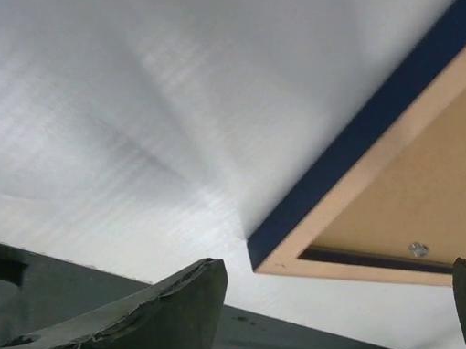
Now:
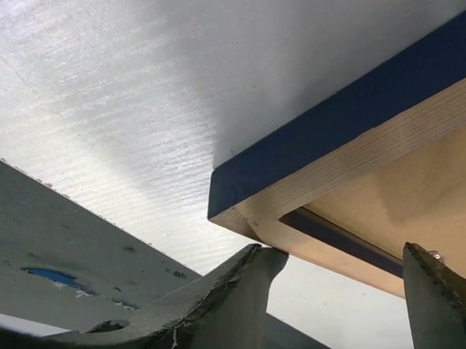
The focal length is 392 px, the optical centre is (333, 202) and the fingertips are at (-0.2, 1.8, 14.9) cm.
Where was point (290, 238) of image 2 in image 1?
[308, 268]
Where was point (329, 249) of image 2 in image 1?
[338, 266]
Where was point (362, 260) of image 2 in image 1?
[365, 266]
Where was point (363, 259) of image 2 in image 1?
[366, 265]
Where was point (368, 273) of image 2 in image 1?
[373, 273]
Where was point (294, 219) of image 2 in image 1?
[309, 254]
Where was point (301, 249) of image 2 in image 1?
[315, 269]
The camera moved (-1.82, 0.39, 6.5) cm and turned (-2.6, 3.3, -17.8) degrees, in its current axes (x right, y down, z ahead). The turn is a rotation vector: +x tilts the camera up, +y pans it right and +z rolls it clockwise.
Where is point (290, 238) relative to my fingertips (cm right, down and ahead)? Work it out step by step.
Match in image 1: (308, 268)
Lens distortion: small
Corrected for the turn = (308, 268) rotated by (2.6, -3.3, 17.8) degrees = (269, 236)
Disparity in x = 269 - 290 = -21 px
Pixels from centre = 269 - 333 = -64 px
Depth = (focal length * move right - pixels from centre * move ahead) / disparity = (392 * (-1.82) - (-64) * 6.5) / (-21) = (-713.44 - (-416)) / (-21) = -297.44 / (-21) = 14.2 cm
Right of the camera = (x - centre x) * depth / focal length = (290 - 333) * 14.2 / 392 = -1.6 cm
Down from the camera = (y - centre y) * depth / focal length = (238 - 202) * 14.2 / 392 = 1.3 cm
From the fingertips = (right, down, depth) - fingertips = (-1.6, 1.3, 14.2) - (-0.2, 1.8, 14.9) = (-1.4, -0.5, -0.7) cm
Between the fingers? yes
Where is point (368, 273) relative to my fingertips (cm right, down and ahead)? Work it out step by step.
Match in image 1: (373, 273)
Lens distortion: small
Corrected for the turn = (373, 273) rotated by (2.6, -3.3, 17.8) degrees = (330, 260)
Disparity in x = 330 - 368 = -38 px
Pixels from centre = 330 - 333 = -3 px
Depth = (focal length * move right - pixels from centre * move ahead) / disparity = (392 * (-1.82) - (-3) * 6.5) / (-38) = (-713.44 - (-19.5)) / (-38) = -693.94 / (-38) = 18.3 cm
Right of the camera = (x - centre x) * depth / focal length = (368 - 333) * 18.3 / 392 = 1.6 cm
Down from the camera = (y - centre y) * depth / focal length = (273 - 202) * 18.3 / 392 = 3.3 cm
From the fingertips = (right, down, depth) - fingertips = (1.6, 3.3, 18.3) - (-0.2, 1.8, 14.9) = (1.8, 1.5, 3.4) cm
Between the fingers? no
